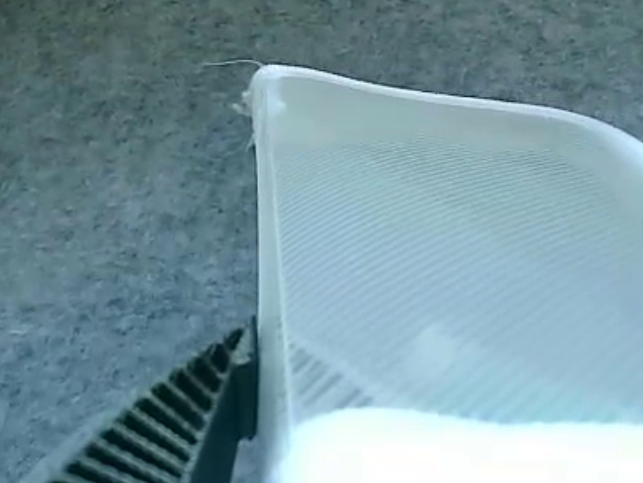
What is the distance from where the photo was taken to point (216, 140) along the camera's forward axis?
12.15 inches

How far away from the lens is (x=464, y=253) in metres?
0.233

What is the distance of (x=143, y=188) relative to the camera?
0.299 m

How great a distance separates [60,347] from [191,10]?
182 mm

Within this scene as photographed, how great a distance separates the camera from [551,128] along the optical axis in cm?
26.0

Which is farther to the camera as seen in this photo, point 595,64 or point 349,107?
point 595,64

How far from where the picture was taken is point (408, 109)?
25.0 cm

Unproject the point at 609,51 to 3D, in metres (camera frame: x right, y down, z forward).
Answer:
(0.120, -0.079, 0.311)

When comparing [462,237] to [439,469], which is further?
[462,237]

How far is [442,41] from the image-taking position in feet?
1.067

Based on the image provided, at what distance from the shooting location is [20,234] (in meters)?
0.293

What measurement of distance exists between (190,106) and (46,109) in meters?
0.069

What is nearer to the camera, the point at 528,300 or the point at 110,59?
the point at 528,300

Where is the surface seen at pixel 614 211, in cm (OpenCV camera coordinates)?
(10.0, -1.0, 25.8)

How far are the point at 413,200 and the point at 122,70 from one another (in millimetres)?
176

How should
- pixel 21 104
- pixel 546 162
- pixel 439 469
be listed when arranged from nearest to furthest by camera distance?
1. pixel 439 469
2. pixel 546 162
3. pixel 21 104

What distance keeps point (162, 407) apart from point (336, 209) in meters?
0.126

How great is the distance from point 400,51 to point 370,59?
1.4 cm

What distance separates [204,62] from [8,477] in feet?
0.636

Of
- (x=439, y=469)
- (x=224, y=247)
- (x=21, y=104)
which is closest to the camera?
(x=439, y=469)

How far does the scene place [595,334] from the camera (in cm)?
22.9

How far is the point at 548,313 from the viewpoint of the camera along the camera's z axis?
23.0 cm

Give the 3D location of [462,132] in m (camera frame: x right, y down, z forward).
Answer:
(0.047, -0.037, 0.249)
